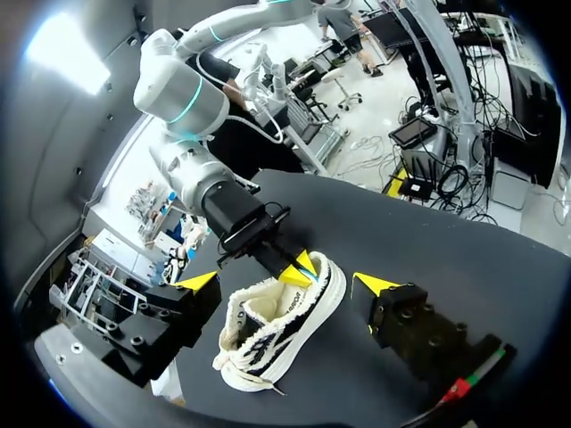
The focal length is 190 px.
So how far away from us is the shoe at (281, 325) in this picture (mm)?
It's 167 millimetres away.
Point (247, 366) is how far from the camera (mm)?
Approximately 173 millimetres.
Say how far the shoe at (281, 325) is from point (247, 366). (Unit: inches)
Approximately 3.6 inches.
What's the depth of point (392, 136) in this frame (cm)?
About 89.9 centimetres from the camera.
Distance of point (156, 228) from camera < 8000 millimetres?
yes
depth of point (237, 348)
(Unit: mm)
About 201 millimetres.
